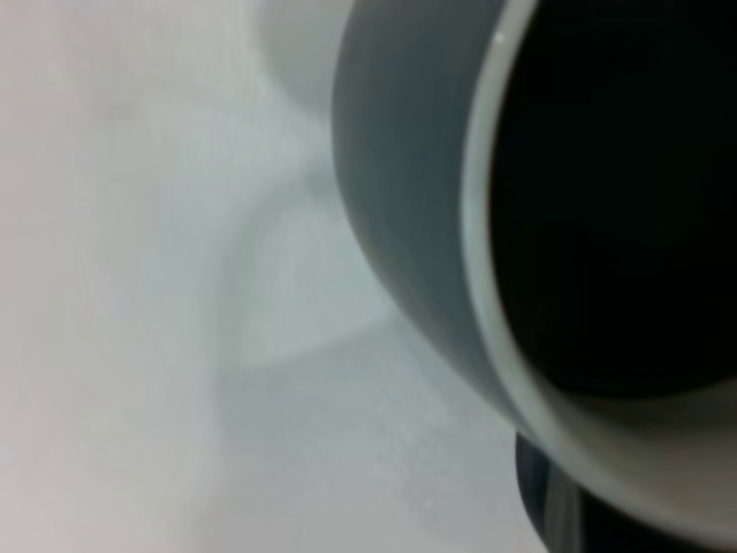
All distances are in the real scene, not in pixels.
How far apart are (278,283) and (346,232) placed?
21 millimetres

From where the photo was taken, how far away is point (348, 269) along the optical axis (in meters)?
0.175

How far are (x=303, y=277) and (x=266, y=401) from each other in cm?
3.5

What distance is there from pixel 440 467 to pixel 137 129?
11.8 cm

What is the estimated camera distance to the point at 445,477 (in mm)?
196

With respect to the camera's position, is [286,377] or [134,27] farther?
[286,377]

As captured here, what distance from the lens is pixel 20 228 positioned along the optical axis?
0.162m

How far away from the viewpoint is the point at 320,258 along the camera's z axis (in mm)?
173

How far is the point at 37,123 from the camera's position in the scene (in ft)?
0.512

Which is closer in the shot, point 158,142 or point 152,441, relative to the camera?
point 158,142

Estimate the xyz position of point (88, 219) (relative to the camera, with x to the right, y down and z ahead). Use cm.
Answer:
(-6.3, -1.5, 16.3)

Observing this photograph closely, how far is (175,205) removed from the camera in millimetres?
165

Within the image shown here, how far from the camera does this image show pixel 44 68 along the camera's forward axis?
0.153 m

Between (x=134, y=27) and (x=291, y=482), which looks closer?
(x=134, y=27)

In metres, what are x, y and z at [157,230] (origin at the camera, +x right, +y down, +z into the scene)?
(-0.048, -0.012, 0.166)

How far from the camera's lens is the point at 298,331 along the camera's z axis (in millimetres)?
178

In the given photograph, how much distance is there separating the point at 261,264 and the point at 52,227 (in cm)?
4.8

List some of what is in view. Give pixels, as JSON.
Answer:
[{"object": "cup", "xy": [403, 207]}]
